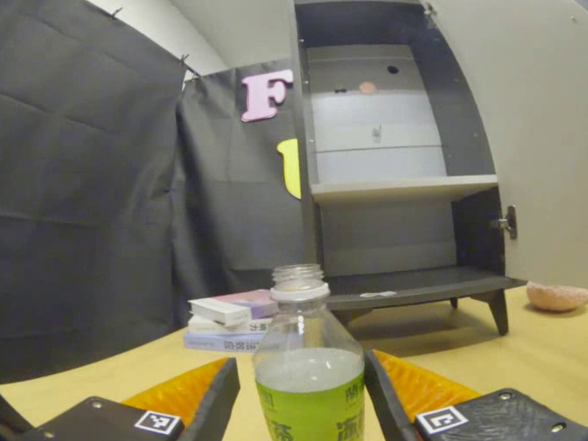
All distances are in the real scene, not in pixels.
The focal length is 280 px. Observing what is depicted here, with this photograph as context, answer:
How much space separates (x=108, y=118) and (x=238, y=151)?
1.210ft

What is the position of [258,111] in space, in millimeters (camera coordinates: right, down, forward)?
(-106, -364, 763)

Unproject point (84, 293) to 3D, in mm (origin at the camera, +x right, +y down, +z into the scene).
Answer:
(-442, 179, 448)

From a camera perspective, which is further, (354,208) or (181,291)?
(181,291)

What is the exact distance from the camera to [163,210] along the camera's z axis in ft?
2.284

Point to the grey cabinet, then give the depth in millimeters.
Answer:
[392, 155], 449 millimeters

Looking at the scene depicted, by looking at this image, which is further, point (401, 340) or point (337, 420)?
point (401, 340)

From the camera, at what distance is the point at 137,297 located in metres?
0.577

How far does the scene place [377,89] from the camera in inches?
18.12

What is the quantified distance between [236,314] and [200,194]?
0.476 m

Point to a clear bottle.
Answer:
[309,383]

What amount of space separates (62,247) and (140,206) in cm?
25.0

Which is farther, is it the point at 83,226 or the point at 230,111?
the point at 230,111

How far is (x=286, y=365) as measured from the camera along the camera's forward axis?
0.102 m

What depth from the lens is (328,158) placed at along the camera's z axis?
46.3 centimetres

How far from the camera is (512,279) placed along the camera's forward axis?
23.8 cm

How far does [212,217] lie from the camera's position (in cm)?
72.0

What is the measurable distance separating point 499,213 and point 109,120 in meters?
0.795

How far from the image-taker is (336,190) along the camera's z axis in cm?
28.1
